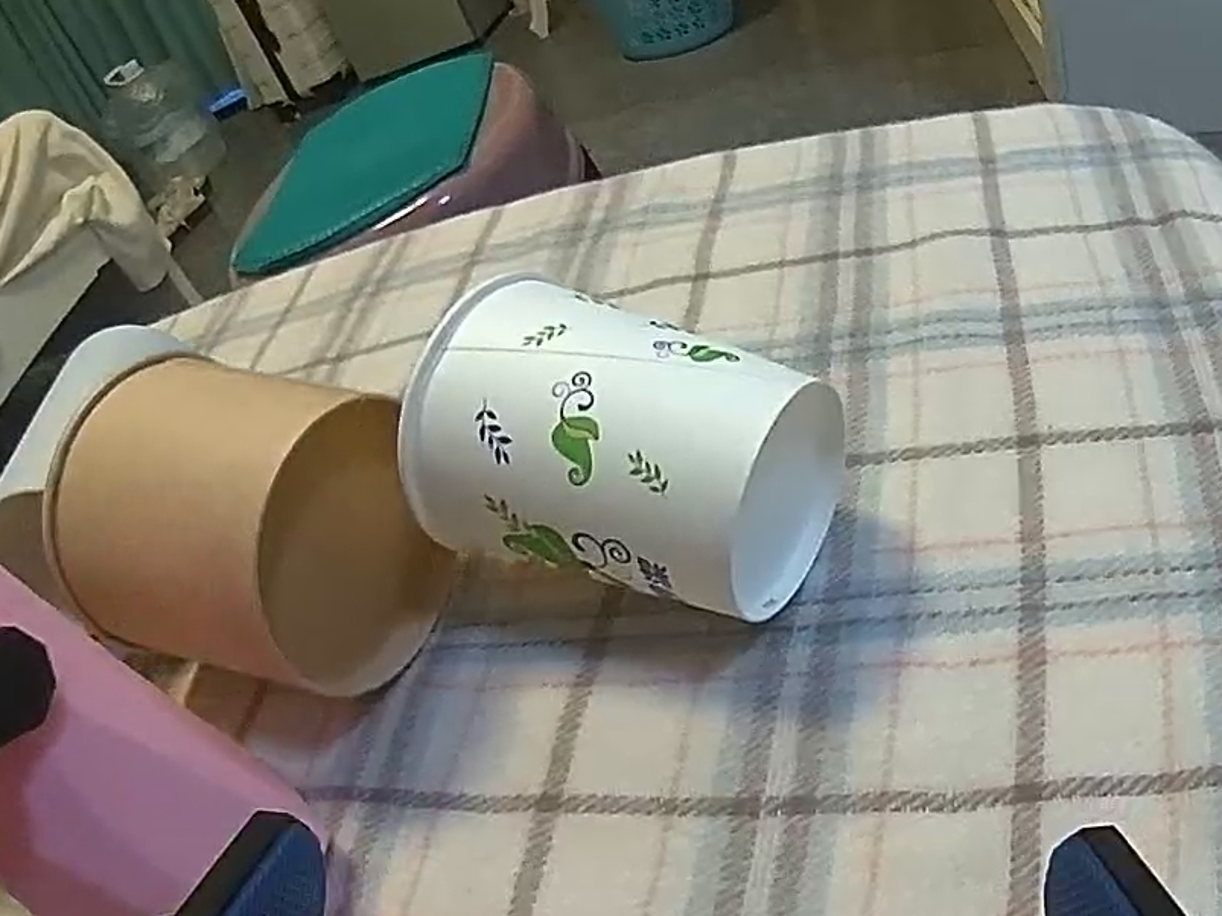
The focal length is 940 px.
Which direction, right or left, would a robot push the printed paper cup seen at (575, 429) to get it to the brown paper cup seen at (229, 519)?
left
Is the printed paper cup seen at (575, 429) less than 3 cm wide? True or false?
false
